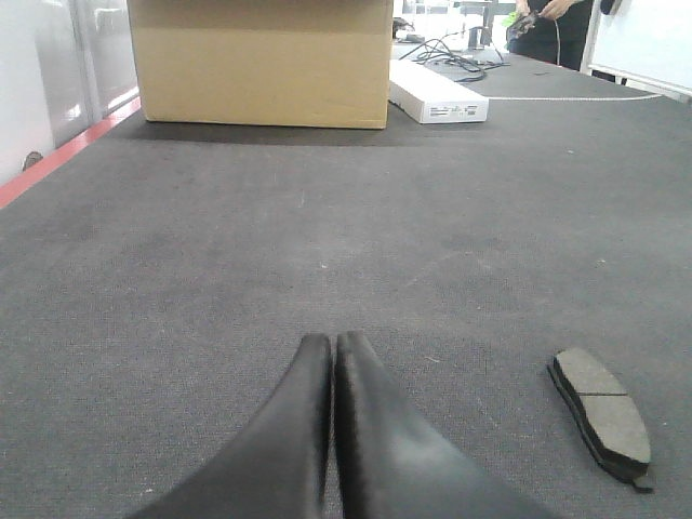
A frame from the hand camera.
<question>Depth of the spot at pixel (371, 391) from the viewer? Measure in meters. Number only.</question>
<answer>0.095</answer>
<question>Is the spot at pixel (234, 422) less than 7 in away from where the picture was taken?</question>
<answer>No</answer>
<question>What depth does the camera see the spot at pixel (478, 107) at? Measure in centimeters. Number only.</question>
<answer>106.3</answer>
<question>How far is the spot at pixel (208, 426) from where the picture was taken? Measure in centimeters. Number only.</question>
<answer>32.5</answer>
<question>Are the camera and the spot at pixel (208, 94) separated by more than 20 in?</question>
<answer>Yes</answer>
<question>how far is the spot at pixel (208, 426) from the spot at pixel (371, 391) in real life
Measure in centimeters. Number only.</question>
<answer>25.9</answer>
